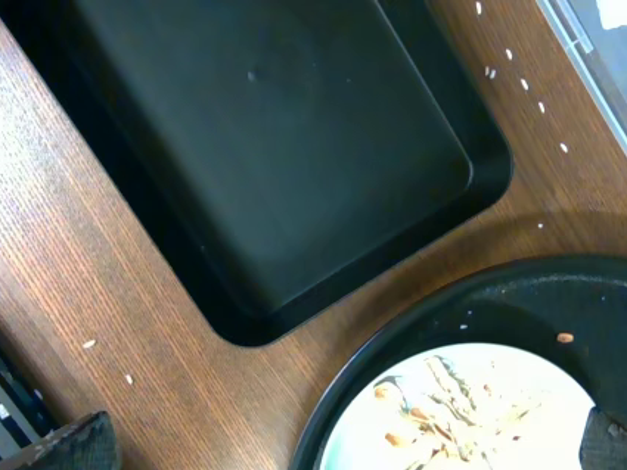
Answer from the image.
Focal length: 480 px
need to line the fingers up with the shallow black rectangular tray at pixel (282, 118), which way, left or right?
left

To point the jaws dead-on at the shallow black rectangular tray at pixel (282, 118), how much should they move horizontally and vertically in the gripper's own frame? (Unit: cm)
4.2 cm to the left, 2.6 cm up

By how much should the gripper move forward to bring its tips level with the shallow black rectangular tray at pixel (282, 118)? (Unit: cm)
about 22.4 cm

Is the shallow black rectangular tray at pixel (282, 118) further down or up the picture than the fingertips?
up

